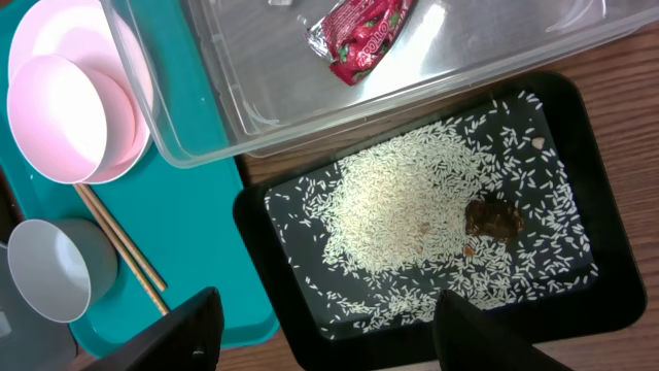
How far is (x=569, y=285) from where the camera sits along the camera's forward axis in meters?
0.267

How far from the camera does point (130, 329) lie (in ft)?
1.355

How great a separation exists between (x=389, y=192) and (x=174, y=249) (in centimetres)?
24.5

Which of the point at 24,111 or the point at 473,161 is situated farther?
the point at 24,111

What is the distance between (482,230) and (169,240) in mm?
316

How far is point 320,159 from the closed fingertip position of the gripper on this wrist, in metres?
0.193

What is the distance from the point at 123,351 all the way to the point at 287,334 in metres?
0.266

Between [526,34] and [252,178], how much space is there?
0.256 meters

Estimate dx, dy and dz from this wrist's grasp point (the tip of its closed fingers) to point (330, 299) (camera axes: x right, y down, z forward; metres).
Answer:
(0.003, 0.078, 0.233)

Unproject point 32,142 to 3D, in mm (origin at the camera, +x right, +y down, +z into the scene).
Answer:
(-307, -43, 345)

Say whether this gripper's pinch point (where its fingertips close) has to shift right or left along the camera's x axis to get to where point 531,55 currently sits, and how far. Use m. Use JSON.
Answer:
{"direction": "right", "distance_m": 0.099}

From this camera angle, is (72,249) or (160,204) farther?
(72,249)

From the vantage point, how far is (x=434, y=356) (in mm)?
280

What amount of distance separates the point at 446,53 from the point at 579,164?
126 millimetres

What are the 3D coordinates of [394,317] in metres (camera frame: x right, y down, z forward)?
(0.064, 0.126, 0.313)

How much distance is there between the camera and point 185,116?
0.331 meters

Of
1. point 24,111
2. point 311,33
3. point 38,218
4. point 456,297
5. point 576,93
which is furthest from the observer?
point 38,218

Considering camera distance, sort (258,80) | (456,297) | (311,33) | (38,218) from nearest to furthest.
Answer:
1. (456,297)
2. (311,33)
3. (258,80)
4. (38,218)

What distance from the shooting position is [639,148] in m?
0.238

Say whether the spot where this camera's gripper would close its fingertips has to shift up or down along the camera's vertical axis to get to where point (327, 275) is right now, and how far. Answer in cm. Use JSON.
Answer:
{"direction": "down", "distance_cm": 5.3}

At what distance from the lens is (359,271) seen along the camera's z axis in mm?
313

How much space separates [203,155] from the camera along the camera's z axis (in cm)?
22.6

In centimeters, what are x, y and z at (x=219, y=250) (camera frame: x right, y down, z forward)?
(-11.3, 7.0, 35.1)

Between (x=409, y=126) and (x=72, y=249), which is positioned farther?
(x=72, y=249)

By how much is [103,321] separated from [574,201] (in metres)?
0.530

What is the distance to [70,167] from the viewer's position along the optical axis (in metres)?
0.355

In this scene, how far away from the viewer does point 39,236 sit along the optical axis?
392 mm
